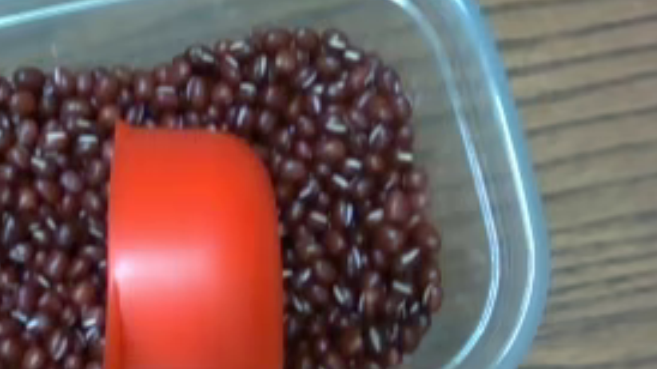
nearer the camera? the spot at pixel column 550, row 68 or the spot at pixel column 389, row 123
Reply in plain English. The spot at pixel column 389, row 123.
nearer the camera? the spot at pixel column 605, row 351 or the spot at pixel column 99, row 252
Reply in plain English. The spot at pixel column 99, row 252.
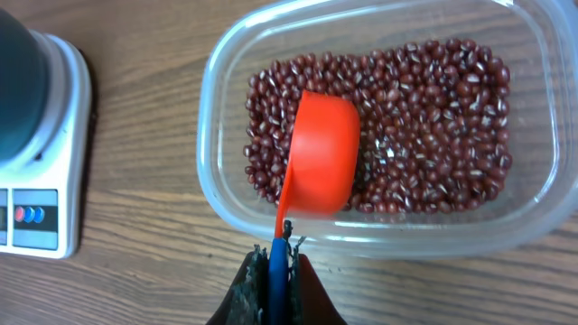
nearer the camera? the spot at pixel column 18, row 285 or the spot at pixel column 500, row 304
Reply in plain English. The spot at pixel column 500, row 304.
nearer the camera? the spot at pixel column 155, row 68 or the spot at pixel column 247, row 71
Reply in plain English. The spot at pixel column 247, row 71.
